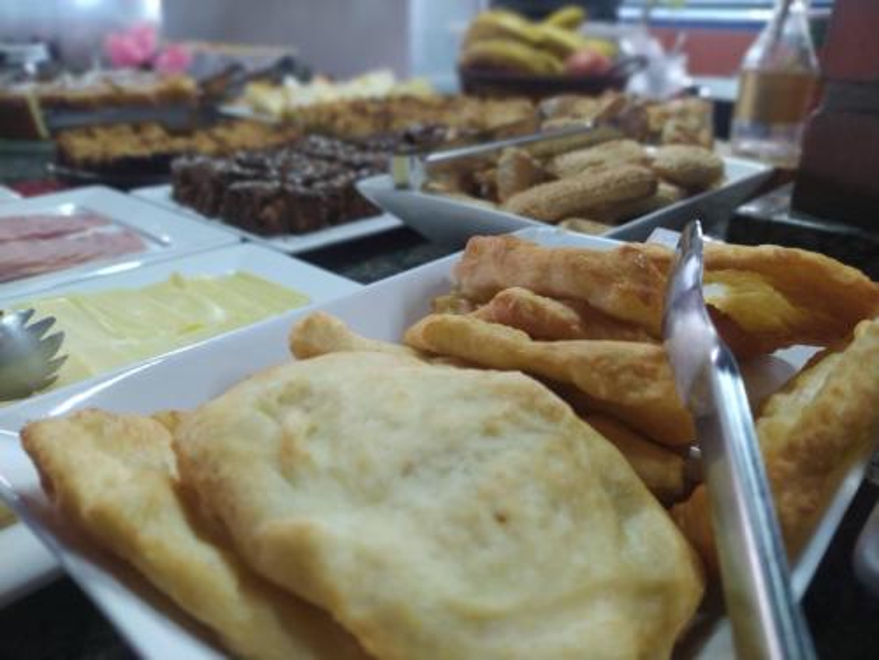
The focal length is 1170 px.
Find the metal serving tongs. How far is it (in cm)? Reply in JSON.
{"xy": [477, 154], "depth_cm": 88.2}
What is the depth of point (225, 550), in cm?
46.9
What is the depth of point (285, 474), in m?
0.469
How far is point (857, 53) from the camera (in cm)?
78.3
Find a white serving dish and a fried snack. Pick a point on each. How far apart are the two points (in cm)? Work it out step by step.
White serving dish: at (501, 222), depth ≈ 76.3 cm
Fried snack: at (573, 365), depth ≈ 51.5 cm
Gap across the image ≈ 8.7 cm
Depth gap = 76.3 − 51.5 = 24.8 cm
Total distance = √(gap across the image² + depth gap²) = √(8.7² + 24.8²) = 26.3 cm
